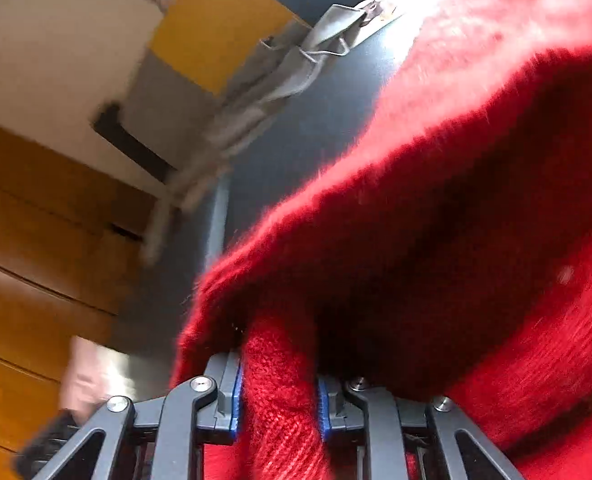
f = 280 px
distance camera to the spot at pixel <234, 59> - 72.8 centimeters.
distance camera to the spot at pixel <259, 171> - 32.4 centimeters.
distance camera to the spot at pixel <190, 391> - 6.8 centimeters.
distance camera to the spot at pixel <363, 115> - 20.9 centimeters.
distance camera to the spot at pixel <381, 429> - 5.8 centimeters.
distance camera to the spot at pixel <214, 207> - 39.3 centimeters.
